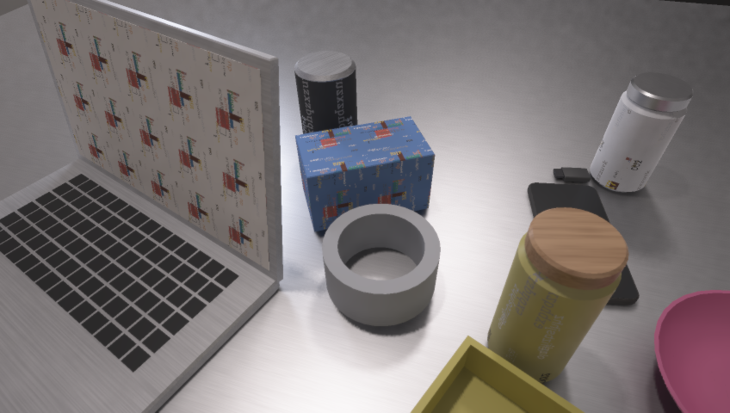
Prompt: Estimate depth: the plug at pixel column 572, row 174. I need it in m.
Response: 0.508

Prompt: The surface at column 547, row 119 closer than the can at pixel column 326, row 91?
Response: no

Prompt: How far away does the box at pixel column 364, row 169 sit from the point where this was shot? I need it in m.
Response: 0.418

